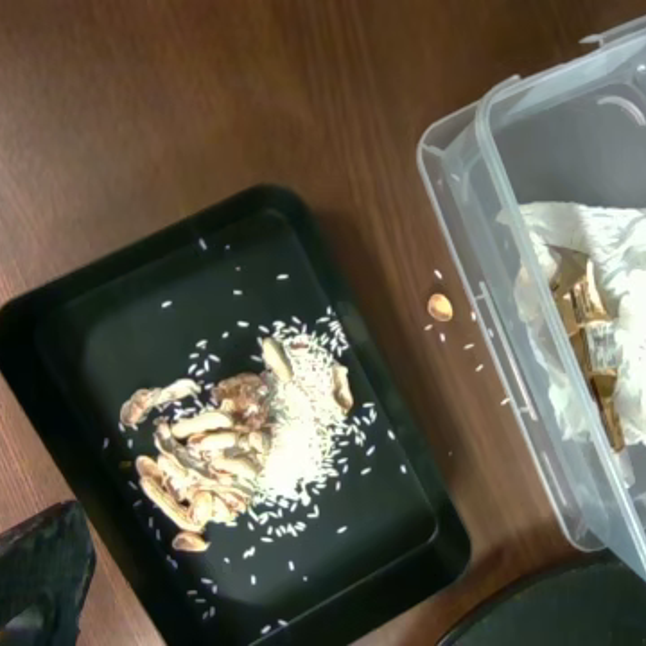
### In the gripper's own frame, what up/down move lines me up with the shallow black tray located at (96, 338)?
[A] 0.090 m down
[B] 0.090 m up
A

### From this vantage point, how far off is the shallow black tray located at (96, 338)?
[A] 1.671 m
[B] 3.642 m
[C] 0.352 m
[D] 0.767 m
C

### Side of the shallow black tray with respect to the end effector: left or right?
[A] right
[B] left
B

